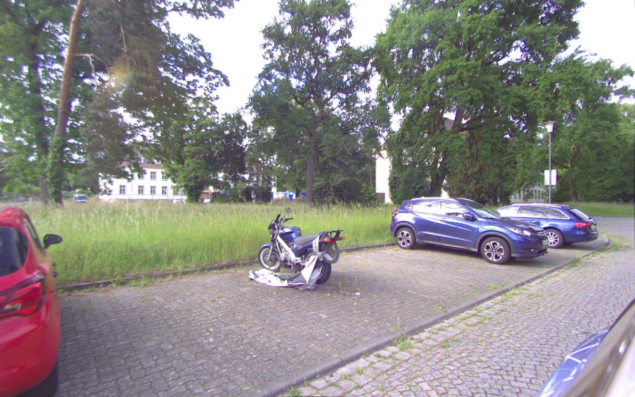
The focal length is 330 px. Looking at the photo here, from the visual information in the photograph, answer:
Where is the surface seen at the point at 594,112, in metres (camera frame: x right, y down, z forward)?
(41.91, -11.73, 48.94)

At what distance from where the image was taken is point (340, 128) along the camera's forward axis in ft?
84.2

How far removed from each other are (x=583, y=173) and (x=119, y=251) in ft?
202

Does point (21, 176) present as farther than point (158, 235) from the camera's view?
Yes

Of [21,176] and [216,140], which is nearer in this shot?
[21,176]

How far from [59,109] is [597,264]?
1013 inches

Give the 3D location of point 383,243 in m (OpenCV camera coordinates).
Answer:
(2.23, 1.51, 10.47)

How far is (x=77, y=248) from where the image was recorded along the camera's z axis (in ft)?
19.8

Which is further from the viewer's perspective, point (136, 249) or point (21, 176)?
point (21, 176)

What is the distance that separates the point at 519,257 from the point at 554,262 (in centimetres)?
138

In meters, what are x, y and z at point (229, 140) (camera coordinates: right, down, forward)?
(-13.09, -8.21, 51.38)

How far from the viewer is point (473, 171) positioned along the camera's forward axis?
1766 inches

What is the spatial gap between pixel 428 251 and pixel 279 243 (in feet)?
17.1

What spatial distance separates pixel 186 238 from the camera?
758cm

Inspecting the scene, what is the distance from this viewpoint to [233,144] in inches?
1967

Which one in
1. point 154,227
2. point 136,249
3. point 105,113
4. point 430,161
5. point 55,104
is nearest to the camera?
point 136,249

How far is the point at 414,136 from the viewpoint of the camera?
33.3 metres

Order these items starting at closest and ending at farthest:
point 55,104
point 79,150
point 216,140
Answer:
point 55,104, point 79,150, point 216,140

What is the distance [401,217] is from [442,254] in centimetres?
162

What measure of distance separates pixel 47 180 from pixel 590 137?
62.4 metres

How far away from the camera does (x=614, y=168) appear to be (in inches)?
1925

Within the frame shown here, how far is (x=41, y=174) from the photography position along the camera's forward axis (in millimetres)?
23102

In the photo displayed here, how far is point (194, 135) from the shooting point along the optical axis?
4843 centimetres
